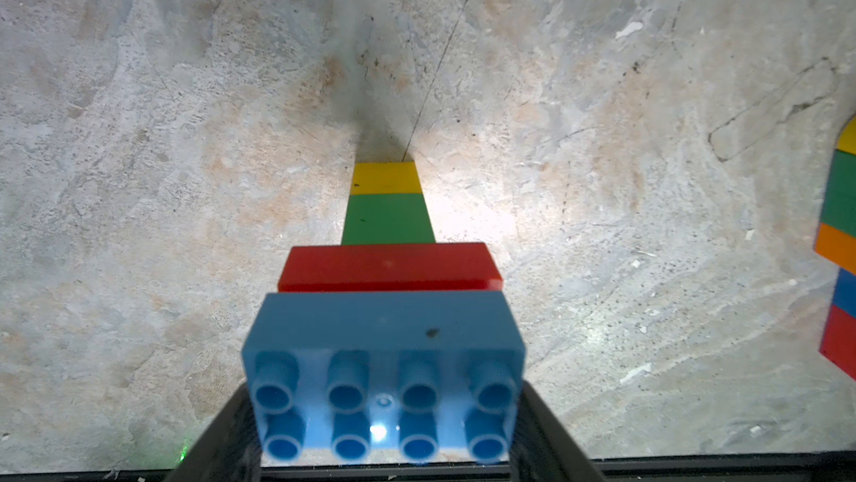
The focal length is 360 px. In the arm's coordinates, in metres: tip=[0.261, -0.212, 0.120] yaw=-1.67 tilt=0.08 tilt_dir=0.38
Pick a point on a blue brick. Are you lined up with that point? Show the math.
Blue brick: pixel (383, 336)
Going straight down, the gripper lands at: (385, 395)
Error right in the picture ≈ 0.000 m
Error up in the picture ≈ 0.022 m
Picture right, in the arm's axes = (cos(yaw), sin(yaw)) = (cos(-1.67), sin(-1.67)) = (-0.099, -0.995)
Picture up, in the arm's axes = (-sin(yaw), cos(yaw)) = (0.995, -0.099)
Move = error right × picture right + error up × picture up = 0.000 × (-0.099, -0.995) + 0.022 × (0.995, -0.099) = (0.022, -0.002) m
New position = tip + move = (0.261, -0.212) + (0.022, -0.002) = (0.283, -0.214) m
Length of the move = √(0.022² + (-0.002)²) = 0.022 m
Lined up (within 0.02 m)? 0.022 ≥ 0.02, so no
